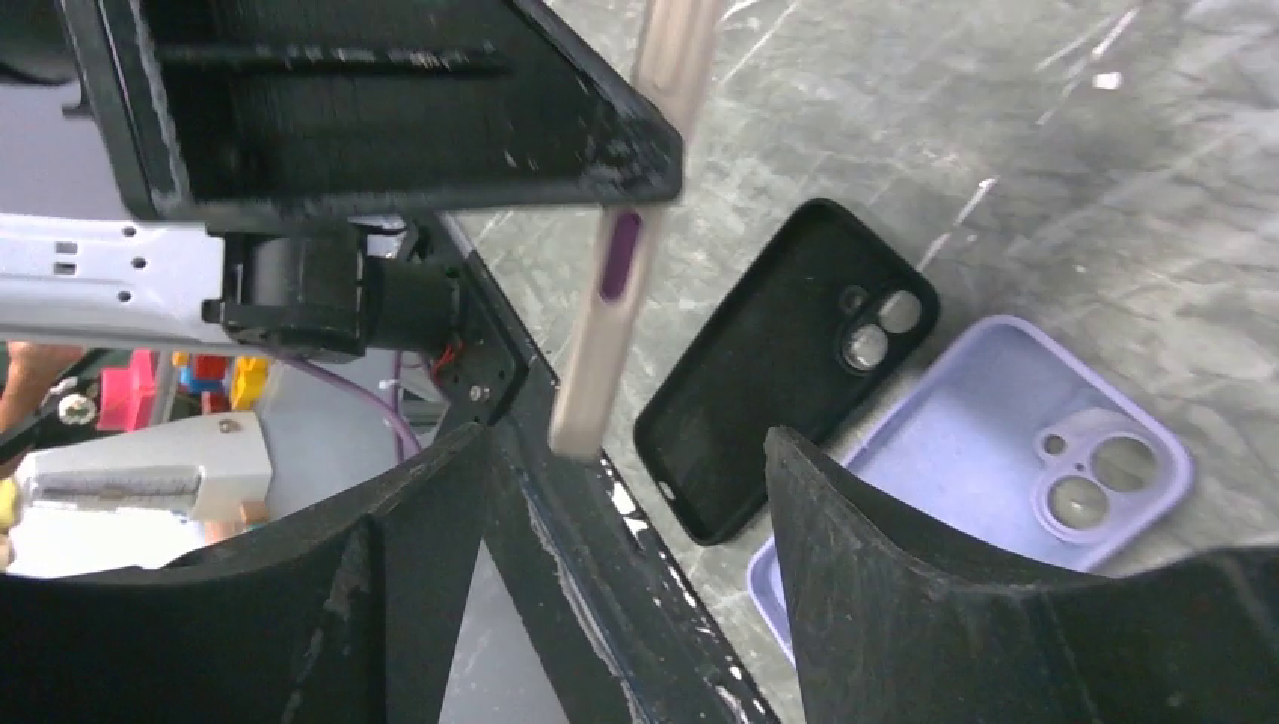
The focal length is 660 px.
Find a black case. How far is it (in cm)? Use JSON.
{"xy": [760, 376], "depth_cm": 28.6}
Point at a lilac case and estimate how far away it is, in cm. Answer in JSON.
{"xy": [1014, 445], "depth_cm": 21.5}
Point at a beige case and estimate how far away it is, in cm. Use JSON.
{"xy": [677, 41], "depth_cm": 11.5}
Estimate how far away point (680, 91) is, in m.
0.119
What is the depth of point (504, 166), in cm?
11.3
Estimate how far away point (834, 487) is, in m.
0.102
